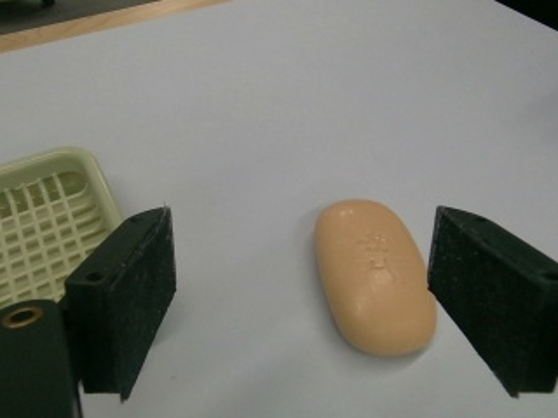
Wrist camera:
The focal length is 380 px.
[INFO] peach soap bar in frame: yes
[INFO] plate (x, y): not visible
